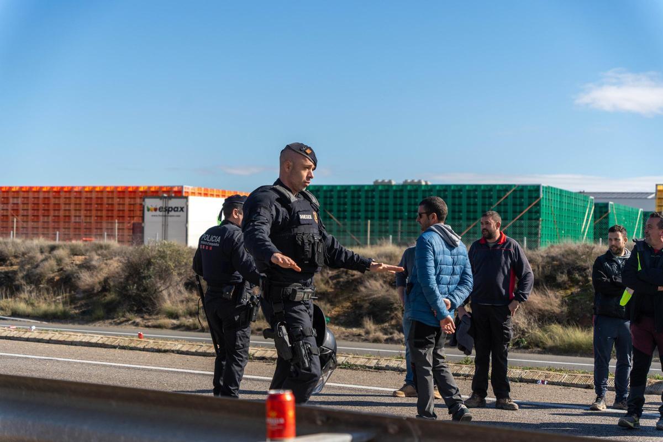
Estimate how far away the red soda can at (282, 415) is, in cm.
310.9
